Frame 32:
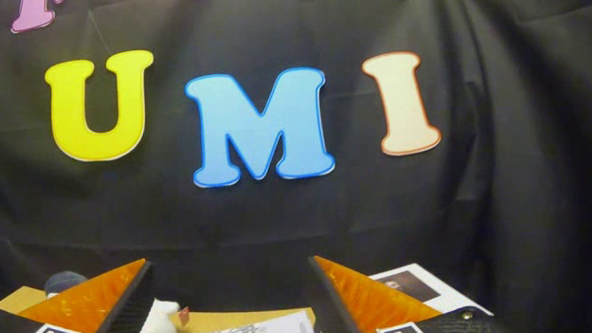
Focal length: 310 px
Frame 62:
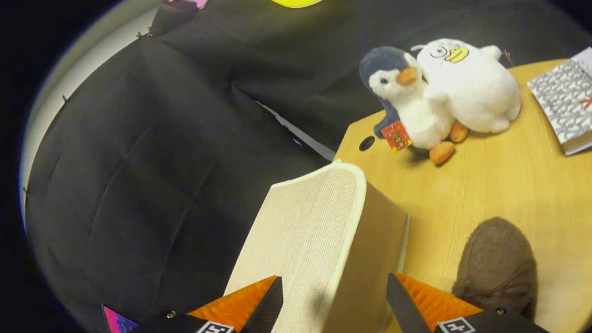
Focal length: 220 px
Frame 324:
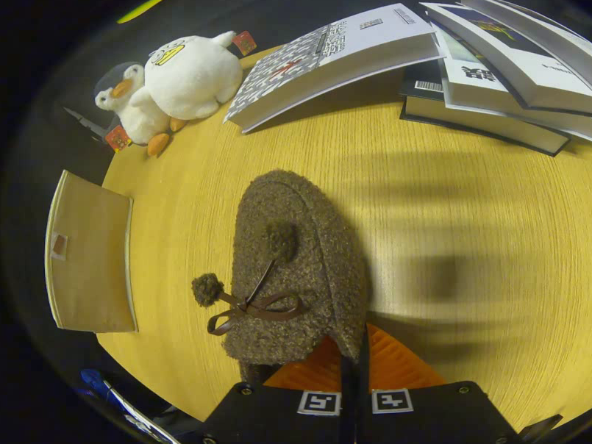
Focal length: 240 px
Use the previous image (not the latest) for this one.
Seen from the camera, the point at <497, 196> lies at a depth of 205 millimeters.
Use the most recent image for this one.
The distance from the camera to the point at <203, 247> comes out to 253 millimeters.
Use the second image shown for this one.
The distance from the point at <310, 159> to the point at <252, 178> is 307 millimeters.
